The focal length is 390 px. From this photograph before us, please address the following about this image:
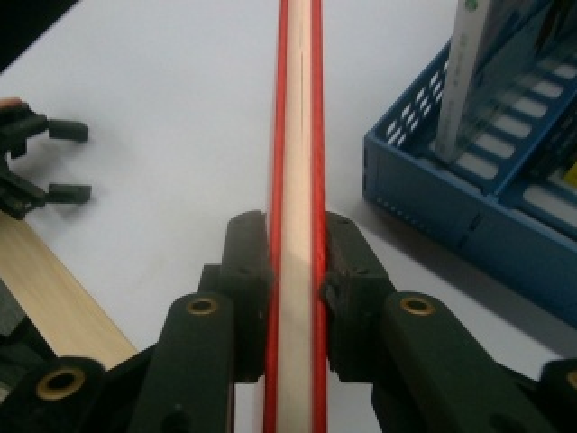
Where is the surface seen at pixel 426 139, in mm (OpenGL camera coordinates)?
(118, 66, -350)

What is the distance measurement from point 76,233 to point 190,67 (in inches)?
8.75

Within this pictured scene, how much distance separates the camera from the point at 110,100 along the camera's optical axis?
44.4 cm

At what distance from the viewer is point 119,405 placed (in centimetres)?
6.0

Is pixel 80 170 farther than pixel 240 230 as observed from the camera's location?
Yes

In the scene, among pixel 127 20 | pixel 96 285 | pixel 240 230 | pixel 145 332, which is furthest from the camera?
pixel 127 20

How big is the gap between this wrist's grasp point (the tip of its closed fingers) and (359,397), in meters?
0.220

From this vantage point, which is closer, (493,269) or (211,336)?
(211,336)

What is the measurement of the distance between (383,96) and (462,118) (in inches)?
4.24

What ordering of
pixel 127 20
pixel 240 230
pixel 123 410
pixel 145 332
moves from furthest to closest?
1. pixel 127 20
2. pixel 145 332
3. pixel 240 230
4. pixel 123 410

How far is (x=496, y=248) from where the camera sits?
0.265m

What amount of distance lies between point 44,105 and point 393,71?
1.360 feet

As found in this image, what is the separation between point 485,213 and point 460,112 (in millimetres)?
81

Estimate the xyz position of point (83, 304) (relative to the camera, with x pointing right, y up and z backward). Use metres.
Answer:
(-0.201, -0.086, -0.366)

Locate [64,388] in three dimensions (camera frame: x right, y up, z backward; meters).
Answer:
(-0.033, -0.025, -0.054)

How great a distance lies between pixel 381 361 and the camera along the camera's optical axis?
0.076m

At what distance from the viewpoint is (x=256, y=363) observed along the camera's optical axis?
7.8cm

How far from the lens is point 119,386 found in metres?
0.059

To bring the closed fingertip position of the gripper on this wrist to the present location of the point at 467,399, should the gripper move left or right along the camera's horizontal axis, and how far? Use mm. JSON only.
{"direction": "right", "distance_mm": 24}

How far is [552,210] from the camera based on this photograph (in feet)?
1.025

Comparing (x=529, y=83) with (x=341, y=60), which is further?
(x=341, y=60)

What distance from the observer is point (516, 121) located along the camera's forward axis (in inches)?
13.55

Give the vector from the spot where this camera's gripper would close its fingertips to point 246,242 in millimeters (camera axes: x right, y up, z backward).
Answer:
(-8, 1, 23)

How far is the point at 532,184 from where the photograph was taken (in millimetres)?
321

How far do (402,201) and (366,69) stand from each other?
0.165 m

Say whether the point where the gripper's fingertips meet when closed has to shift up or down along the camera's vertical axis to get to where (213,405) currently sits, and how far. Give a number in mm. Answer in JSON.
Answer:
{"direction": "down", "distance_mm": 17}

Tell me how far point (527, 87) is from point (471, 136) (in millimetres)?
72
